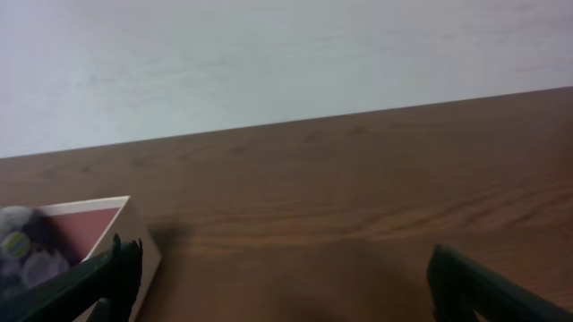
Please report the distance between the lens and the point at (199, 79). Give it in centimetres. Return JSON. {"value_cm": 58.5}
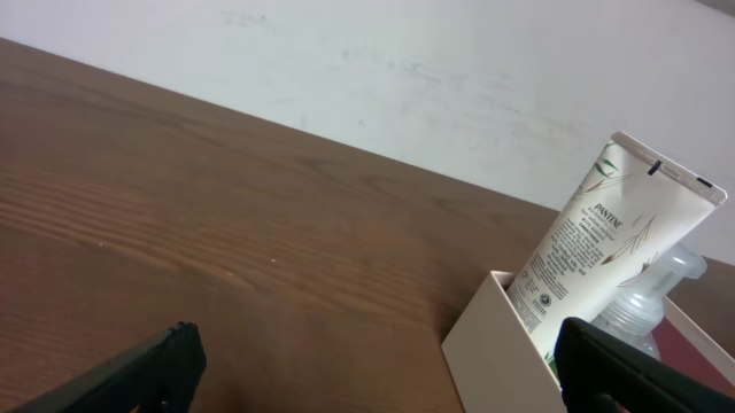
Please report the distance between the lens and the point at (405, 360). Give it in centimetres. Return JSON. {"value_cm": 30.2}
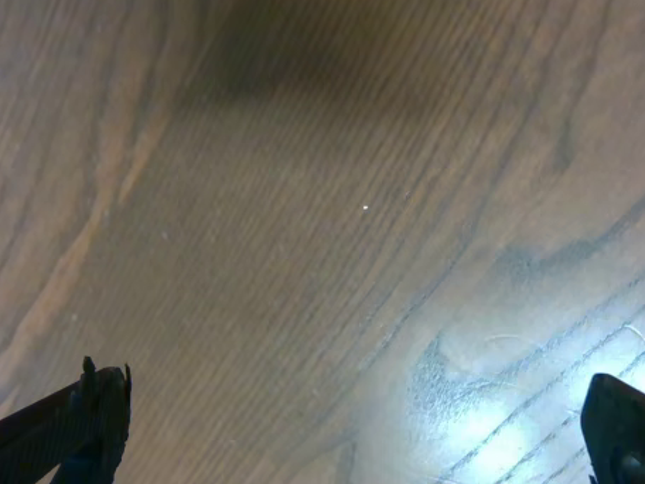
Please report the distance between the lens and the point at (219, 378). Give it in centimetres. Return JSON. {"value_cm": 26.4}
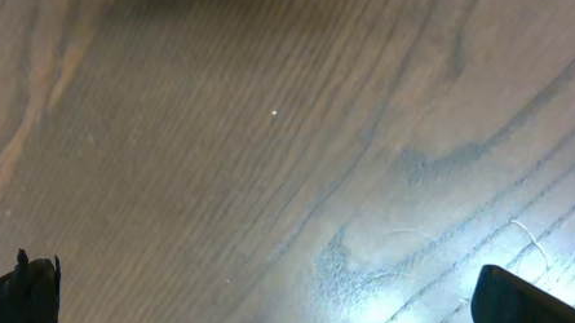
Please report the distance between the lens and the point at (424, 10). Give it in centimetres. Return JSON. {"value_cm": 21.1}
